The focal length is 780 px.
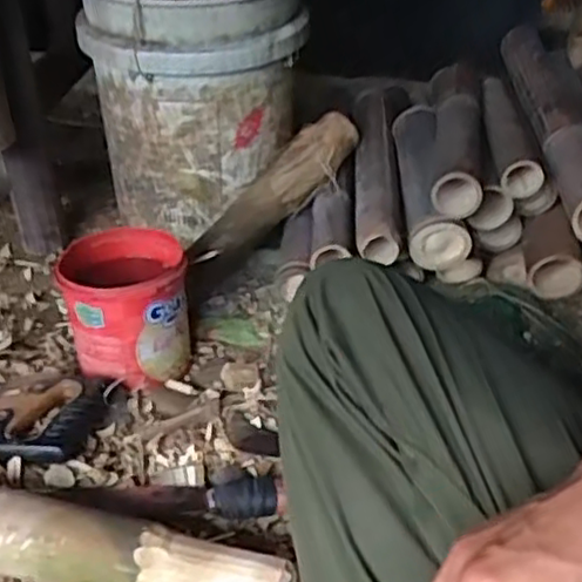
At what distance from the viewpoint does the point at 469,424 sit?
1.550ft

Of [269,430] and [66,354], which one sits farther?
[66,354]

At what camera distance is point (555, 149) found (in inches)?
39.77

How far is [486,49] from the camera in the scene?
1692mm

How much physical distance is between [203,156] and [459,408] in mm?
647

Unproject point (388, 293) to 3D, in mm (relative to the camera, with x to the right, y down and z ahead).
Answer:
(65, 2, 525)

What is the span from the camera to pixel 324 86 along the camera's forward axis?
151.7cm

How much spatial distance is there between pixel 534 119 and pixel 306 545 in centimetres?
78.3

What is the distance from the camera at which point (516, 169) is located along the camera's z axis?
969 millimetres

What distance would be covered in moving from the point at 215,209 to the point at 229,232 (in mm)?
91

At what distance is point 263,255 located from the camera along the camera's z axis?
1104 mm

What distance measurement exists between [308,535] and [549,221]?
0.66m

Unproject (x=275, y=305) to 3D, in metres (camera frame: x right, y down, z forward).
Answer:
(-0.021, 0.019, 1.018)

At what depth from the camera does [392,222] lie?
0.95m

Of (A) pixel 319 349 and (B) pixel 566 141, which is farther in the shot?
(B) pixel 566 141

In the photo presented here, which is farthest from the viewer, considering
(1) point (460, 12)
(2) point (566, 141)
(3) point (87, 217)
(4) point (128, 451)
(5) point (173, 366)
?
(1) point (460, 12)

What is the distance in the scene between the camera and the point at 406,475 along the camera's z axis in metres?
0.48

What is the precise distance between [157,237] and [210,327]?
0.14 meters

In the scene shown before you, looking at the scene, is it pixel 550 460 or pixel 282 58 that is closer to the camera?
pixel 550 460

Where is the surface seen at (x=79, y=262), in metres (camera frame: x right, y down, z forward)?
(-0.246, -0.033, 0.892)

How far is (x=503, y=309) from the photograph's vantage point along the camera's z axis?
1.03m

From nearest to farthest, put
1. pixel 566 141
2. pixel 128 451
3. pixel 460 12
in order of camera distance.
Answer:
pixel 128 451 → pixel 566 141 → pixel 460 12

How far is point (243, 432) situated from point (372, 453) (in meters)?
0.34
